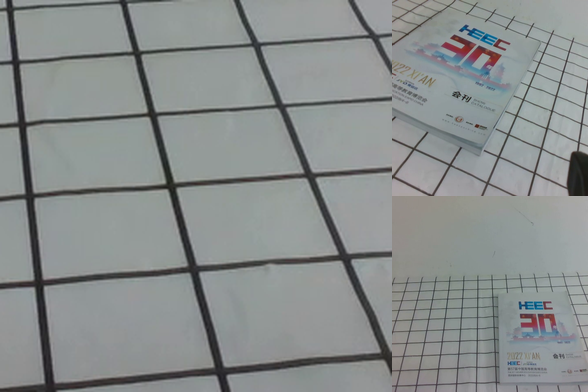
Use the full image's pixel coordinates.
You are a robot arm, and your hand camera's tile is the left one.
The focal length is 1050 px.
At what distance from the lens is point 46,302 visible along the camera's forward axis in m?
0.33

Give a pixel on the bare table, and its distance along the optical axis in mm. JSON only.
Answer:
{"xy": [118, 165], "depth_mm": 372}

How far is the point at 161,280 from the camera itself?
0.34 metres

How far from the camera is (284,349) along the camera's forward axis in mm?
321

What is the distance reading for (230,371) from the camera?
1.029 ft

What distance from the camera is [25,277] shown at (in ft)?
1.09

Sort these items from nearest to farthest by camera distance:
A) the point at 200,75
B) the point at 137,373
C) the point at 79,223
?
the point at 137,373, the point at 79,223, the point at 200,75

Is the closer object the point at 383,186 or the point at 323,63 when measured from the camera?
the point at 383,186

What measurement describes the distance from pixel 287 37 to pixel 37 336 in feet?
0.59

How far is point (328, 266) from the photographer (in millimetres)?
346

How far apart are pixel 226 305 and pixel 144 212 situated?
47mm

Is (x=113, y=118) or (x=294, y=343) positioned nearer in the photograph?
(x=294, y=343)

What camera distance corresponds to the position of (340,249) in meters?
0.35

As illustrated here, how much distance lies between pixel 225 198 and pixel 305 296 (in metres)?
0.05

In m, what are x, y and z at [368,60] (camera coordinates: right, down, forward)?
(0.068, -0.054, 0.426)

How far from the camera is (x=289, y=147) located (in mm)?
385

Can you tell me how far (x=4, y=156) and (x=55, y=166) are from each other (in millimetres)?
19

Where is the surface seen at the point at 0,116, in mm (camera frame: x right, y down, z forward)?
(-72, -30, 387)
